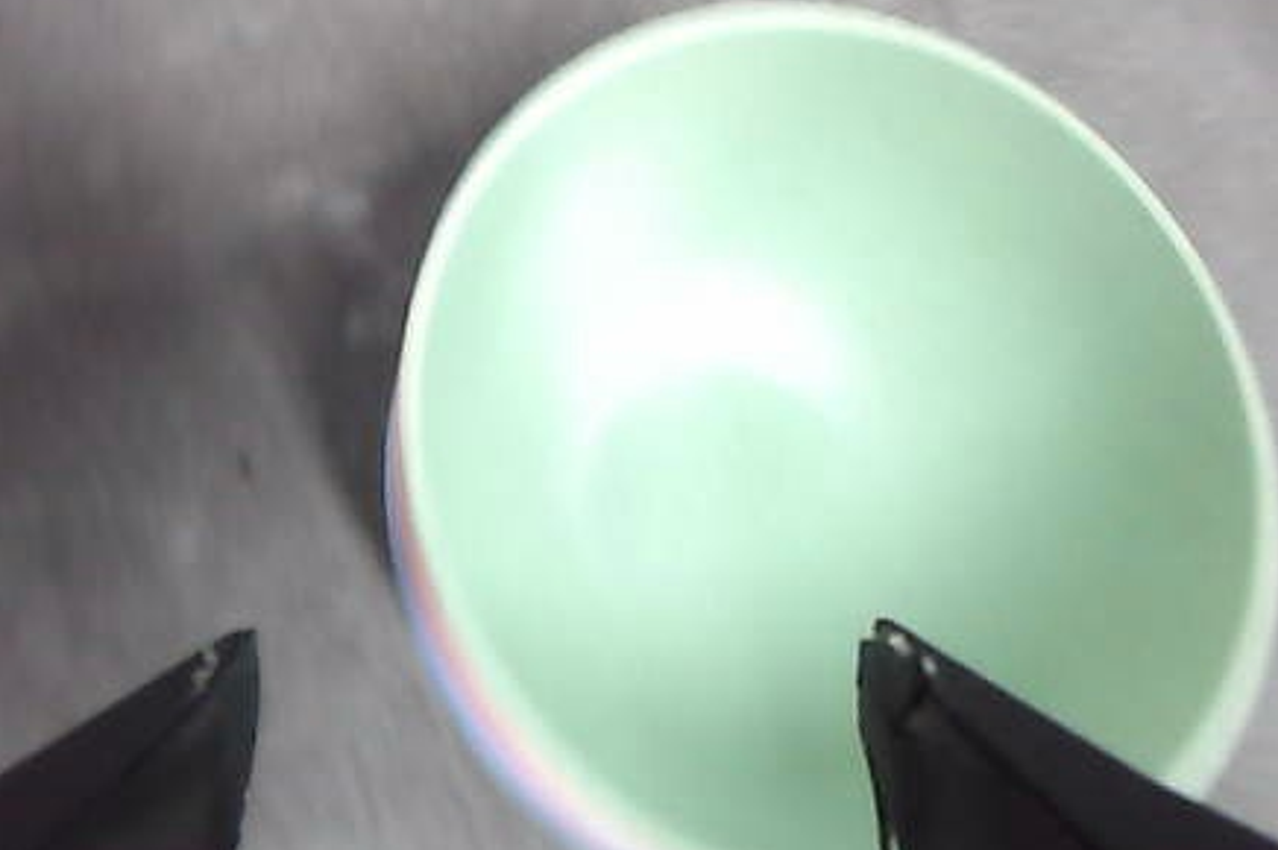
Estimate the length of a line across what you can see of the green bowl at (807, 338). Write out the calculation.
True span ≈ 15.7 cm
Edges: (431, 659), (1200, 263)
Span in the image = √((1200 − 431)² + (659 − 263)²) = 865 px
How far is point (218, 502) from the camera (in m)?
0.30
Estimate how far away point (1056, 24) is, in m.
0.39
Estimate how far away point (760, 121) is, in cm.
25.9
